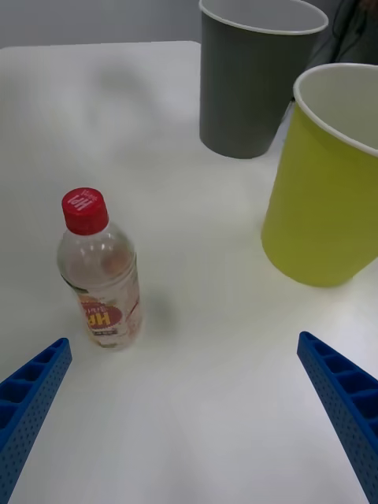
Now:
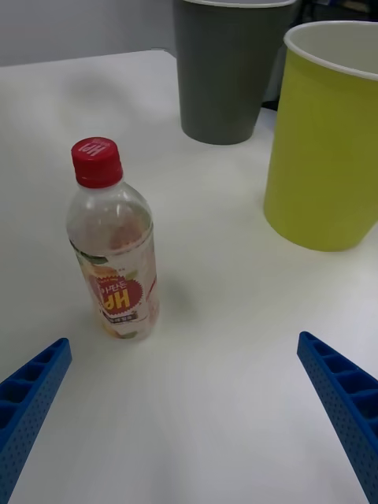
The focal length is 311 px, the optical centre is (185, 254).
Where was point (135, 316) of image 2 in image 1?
[115, 332]
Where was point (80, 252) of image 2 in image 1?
[67, 281]
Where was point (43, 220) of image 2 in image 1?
[51, 217]
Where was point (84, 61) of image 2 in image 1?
[117, 46]
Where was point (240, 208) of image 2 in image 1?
[239, 229]
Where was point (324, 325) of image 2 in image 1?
[292, 361]
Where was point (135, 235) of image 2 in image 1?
[115, 273]
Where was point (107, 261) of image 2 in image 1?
[88, 292]
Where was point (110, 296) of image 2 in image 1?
[92, 315]
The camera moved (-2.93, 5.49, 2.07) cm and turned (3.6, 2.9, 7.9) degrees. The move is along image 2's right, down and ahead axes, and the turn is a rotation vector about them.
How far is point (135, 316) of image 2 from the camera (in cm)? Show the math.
In image 1: (115, 332)
Lens distortion: small
Corrected for the turn = (115, 332) rotated by (-3.6, -2.9, -7.9) degrees = (110, 365)
Disparity in y = 365 − 316 = 49 px
Pixels from centre = 365 − 254 = 111 px
Depth = (focal length × move down − pixels from centre × move ahead) / disparity = (311 × 5.49 − 111 × 2.07) / 49 = (1707.39 − 229.77) / 49 = 1477.62 / 49 = 30.2 cm
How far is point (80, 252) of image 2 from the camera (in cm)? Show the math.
In image 1: (67, 281)
Lens distortion: small
Corrected for the turn = (67, 281) rotated by (-3.6, -2.9, -7.9) degrees = (54, 319)
Disparity in y = 319 − 252 = 67 px
Pixels from centre = 319 − 254 = 65 px
Depth = (focal length × move down − pixels from centre × move ahead) / disparity = (311 × 5.49 − 65 × 2.07) / 67 = (1707.39 − 134.55) / 67 = 1572.84 / 67 = 23.5 cm
